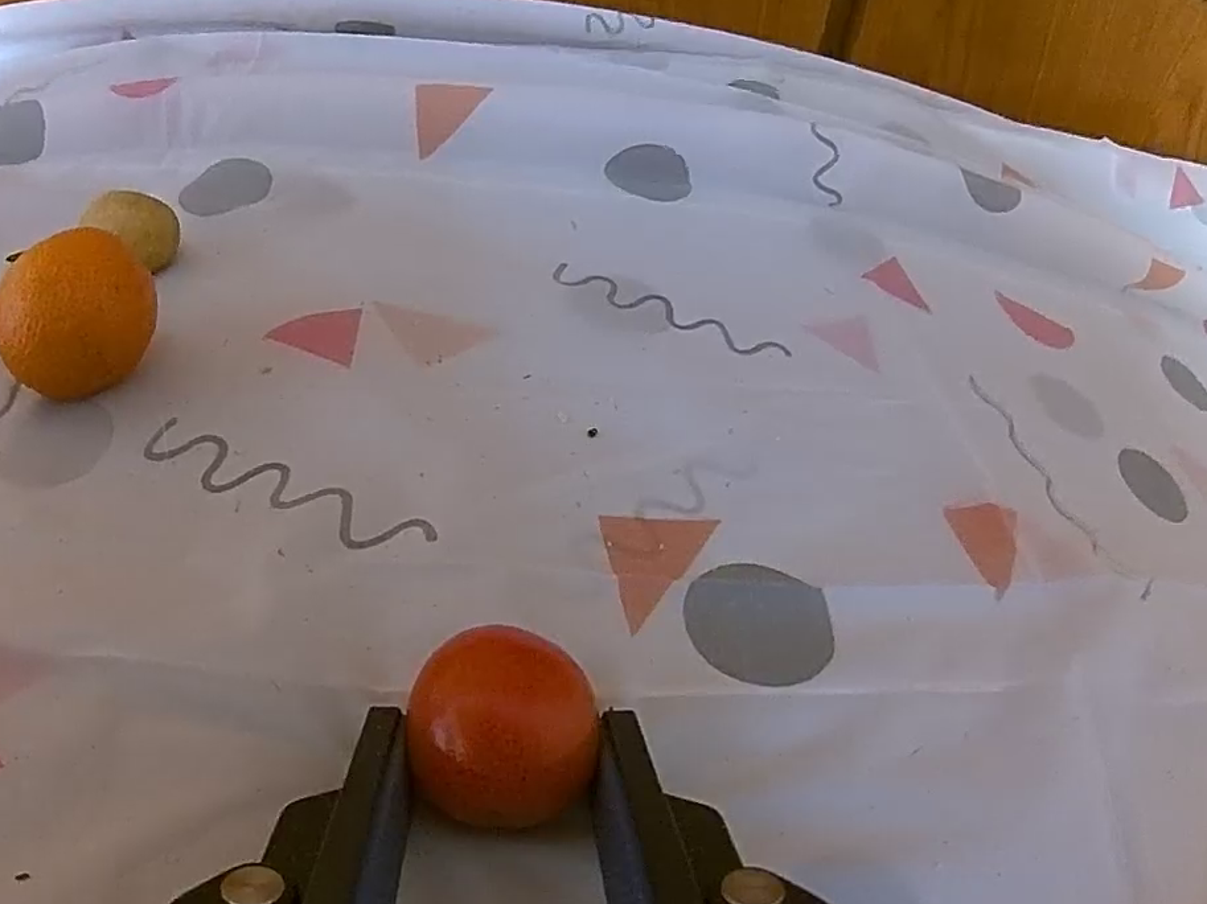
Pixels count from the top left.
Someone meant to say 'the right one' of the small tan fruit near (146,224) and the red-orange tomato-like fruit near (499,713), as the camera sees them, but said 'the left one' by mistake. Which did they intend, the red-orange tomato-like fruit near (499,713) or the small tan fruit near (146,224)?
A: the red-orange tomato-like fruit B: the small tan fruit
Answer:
A
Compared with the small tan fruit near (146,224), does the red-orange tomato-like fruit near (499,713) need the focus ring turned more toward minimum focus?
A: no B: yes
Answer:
B
